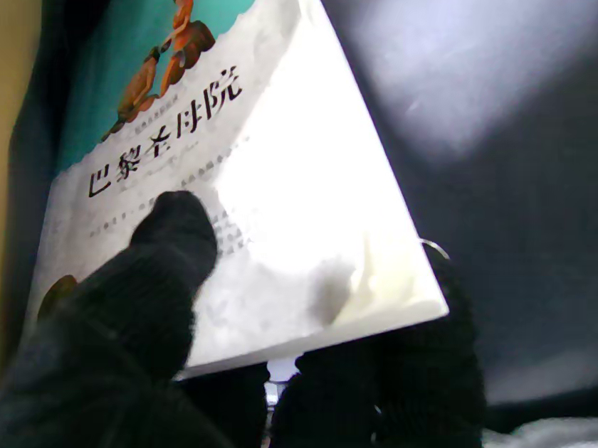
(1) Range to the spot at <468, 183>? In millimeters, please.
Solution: Roughly 143 mm.
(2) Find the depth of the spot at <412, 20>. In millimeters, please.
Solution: Roughly 150 mm from the viewpoint.
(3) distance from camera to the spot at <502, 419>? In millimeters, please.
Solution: Maybe 140 mm.
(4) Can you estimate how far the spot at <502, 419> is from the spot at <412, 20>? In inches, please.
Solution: Around 5.5 in, point to point.
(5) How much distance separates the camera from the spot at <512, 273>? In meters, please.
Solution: The spot at <512, 273> sits about 0.137 m away.
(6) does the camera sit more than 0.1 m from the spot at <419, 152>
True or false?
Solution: true
